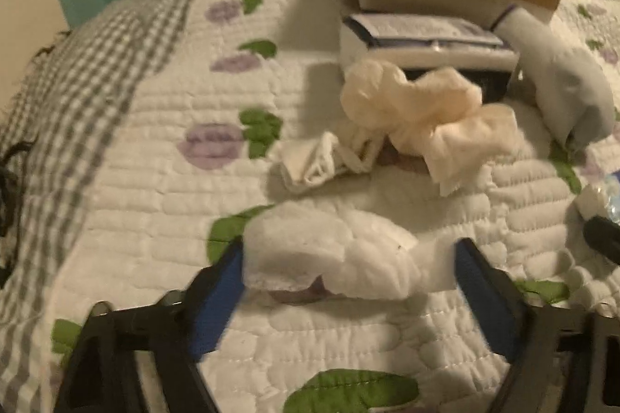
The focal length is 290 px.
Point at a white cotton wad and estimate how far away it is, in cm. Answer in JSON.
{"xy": [365, 257], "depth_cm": 10.3}
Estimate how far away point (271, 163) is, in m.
0.165
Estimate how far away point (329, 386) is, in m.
0.090
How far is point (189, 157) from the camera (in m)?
0.161
